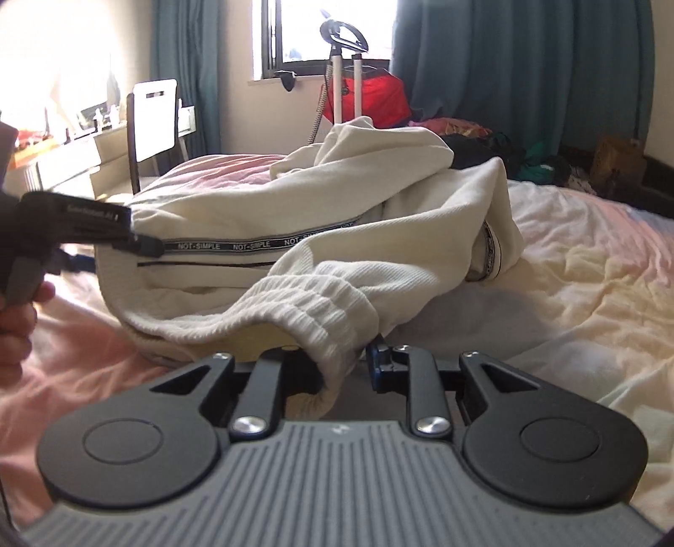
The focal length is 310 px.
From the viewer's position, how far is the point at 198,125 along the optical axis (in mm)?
1703

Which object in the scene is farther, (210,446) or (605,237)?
(605,237)

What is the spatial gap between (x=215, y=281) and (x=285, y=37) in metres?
1.96

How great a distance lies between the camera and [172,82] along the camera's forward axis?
118.9 cm

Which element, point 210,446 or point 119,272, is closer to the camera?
point 210,446

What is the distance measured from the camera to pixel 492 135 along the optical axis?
119.7 centimetres

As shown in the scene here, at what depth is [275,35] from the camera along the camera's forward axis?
1532 mm

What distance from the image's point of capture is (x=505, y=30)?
102.1 cm

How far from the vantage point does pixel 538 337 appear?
25.3cm

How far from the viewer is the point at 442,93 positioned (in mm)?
1272

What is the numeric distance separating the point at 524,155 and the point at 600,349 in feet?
3.42

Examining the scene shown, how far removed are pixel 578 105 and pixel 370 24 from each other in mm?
1178

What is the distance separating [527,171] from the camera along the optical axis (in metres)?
0.95

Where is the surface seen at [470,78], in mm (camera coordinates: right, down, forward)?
(608, -881, 1218)

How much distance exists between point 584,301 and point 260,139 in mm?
1845

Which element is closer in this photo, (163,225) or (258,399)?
(258,399)

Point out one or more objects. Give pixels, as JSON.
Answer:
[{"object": "black band reading NOT-SIMPLE", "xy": [252, 244]}]

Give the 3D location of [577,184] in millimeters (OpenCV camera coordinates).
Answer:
(993, -332, 1022)
